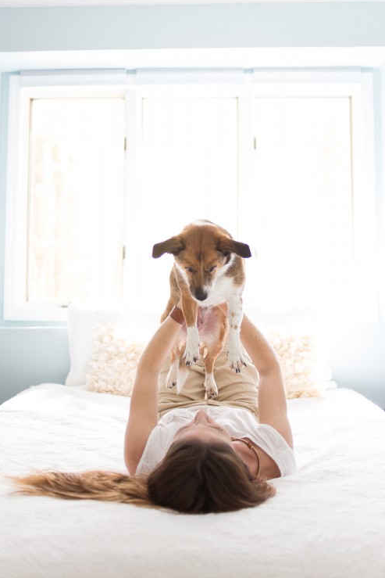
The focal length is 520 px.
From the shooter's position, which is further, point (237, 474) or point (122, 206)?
point (122, 206)

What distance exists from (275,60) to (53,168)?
5.02 ft

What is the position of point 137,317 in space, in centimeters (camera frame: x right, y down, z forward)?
(-29, 15, 276)

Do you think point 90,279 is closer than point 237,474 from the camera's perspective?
No

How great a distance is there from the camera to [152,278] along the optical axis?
3.25 meters

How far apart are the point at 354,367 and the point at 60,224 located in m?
2.00

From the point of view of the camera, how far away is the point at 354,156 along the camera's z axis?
10.8 feet

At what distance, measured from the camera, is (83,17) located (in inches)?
119

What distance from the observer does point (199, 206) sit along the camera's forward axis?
3.29 metres

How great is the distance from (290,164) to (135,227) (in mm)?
1054

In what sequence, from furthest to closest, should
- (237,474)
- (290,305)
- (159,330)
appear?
(290,305) > (159,330) > (237,474)

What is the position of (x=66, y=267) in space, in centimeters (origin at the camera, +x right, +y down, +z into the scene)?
(-81, -14, 334)

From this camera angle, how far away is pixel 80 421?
1939mm

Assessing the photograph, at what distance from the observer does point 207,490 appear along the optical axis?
102 cm

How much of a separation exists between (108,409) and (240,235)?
148 cm

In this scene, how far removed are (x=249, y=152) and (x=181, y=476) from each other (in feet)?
8.35

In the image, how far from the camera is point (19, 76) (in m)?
3.28

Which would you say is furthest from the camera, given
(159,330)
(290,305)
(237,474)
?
(290,305)

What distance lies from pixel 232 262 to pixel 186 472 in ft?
1.62

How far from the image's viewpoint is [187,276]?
3.94 feet

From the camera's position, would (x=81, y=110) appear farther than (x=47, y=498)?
Yes

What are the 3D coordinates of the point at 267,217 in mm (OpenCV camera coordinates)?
(475, -455, 3295)

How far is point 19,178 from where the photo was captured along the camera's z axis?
10.8 ft
